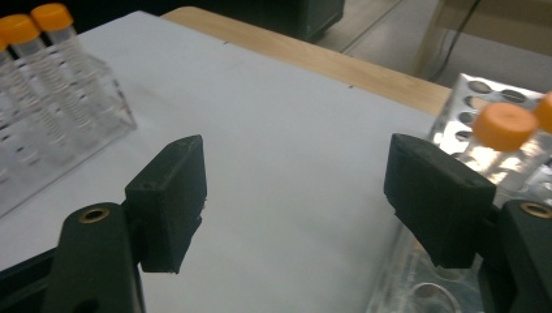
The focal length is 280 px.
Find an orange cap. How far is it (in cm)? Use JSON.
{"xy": [504, 123], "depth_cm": 11.5}
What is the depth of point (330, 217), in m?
0.229
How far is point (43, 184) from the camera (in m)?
0.247
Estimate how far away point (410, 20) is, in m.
2.109
